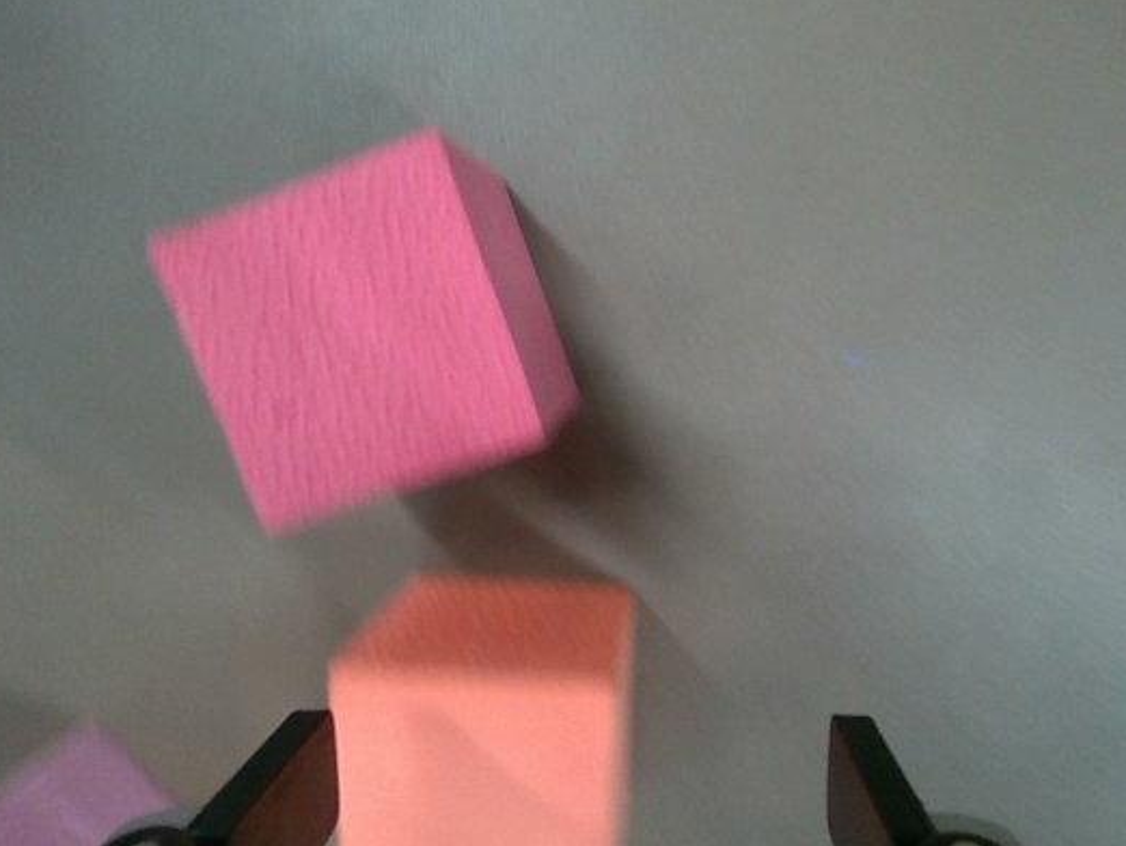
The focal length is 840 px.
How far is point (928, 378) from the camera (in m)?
0.213
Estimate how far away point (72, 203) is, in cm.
21.7
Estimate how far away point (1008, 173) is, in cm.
20.4
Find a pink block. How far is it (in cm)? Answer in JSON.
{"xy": [365, 326], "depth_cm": 15.6}
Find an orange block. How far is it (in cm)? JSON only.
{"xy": [482, 696], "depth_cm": 17.1}
